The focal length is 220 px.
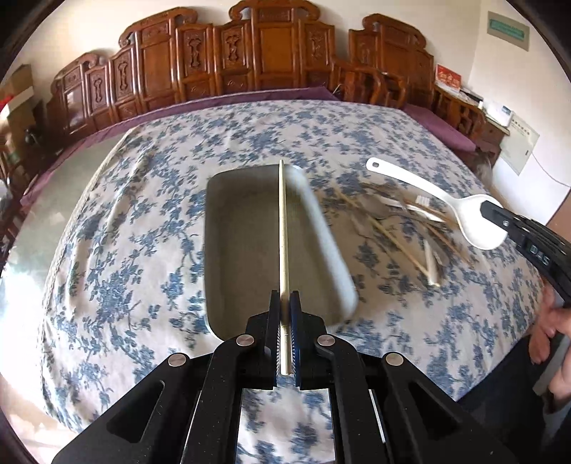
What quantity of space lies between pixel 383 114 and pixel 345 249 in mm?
597

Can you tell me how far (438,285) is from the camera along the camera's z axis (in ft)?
0.753

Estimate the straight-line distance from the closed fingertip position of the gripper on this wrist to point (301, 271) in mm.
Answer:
115

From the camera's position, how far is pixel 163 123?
1.692 feet

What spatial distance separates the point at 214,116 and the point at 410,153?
51.7cm

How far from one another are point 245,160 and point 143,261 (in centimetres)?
24.3

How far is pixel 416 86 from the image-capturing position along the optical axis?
1.045 meters

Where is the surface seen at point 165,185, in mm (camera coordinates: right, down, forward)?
(-209, -100, 333)

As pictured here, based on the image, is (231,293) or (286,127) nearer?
(231,293)

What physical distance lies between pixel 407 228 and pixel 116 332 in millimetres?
407

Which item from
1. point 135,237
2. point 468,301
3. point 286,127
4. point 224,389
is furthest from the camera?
point 286,127

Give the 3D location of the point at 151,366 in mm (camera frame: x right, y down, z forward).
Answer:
(-138, 127, 169)

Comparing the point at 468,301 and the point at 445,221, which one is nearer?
the point at 468,301

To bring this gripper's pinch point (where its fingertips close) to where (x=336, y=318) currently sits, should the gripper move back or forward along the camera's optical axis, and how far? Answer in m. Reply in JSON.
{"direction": "forward", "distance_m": 0.082}

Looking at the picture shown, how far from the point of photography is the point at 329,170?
0.358 m

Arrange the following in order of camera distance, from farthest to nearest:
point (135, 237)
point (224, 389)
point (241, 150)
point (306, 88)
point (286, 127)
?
point (306, 88)
point (286, 127)
point (241, 150)
point (135, 237)
point (224, 389)

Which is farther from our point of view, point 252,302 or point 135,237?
point 135,237

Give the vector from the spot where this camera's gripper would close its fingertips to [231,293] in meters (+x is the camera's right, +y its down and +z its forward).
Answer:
(-0.057, 0.019, 0.094)

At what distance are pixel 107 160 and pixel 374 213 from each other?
0.634 m

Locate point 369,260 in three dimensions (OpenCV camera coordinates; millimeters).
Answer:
(102, 21, 253)

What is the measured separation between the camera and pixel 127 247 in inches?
10.05

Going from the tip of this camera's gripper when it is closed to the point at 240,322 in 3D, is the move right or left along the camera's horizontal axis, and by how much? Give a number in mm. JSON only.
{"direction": "left", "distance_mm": 44}

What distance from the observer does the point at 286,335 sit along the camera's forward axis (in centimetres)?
11.5

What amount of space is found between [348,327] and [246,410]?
0.424 ft

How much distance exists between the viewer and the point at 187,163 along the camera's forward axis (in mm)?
369

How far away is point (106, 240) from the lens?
0.851ft

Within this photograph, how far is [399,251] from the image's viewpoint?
10.33 inches
